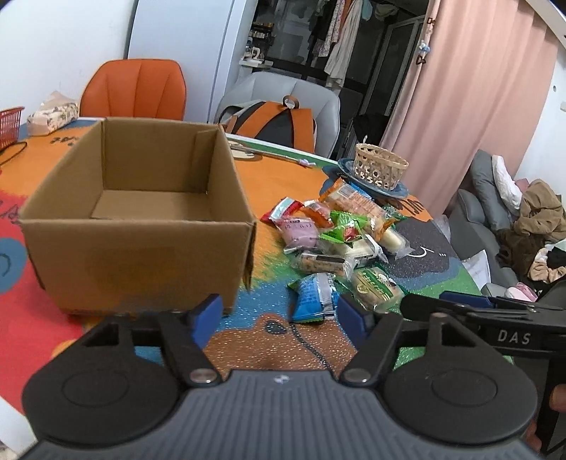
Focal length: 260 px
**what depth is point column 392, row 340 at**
7.5 cm.

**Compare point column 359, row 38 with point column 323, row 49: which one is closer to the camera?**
Point column 323, row 49 is in front.

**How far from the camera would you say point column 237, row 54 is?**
Maybe 106.0 cm.

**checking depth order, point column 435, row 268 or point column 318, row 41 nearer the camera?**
Point column 435, row 268 is the nearer one.

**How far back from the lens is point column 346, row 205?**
33.9 cm.

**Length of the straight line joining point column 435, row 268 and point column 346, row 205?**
They're about 17.7 cm apart.

